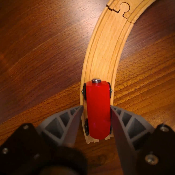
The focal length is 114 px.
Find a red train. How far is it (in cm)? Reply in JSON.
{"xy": [97, 110], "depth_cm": 11.7}
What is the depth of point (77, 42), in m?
0.140
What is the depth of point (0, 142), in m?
0.149
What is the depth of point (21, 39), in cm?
13.7
